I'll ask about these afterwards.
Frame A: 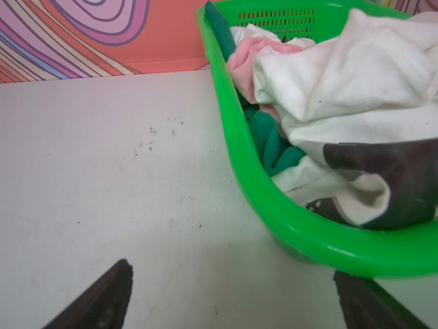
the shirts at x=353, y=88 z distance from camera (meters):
0.13
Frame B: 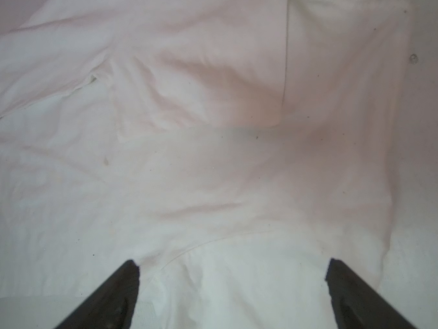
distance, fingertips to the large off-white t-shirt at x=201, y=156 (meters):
0.12
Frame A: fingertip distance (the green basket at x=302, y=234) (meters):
0.04
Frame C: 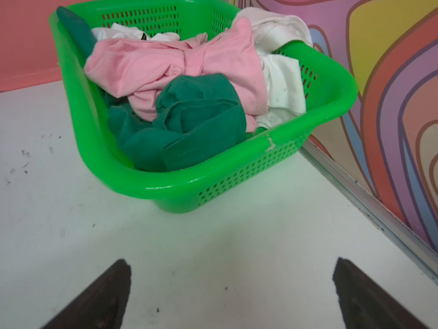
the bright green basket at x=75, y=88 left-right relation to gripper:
left
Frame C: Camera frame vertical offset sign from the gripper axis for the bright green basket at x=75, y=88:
up
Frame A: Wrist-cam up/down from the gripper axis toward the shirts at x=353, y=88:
up
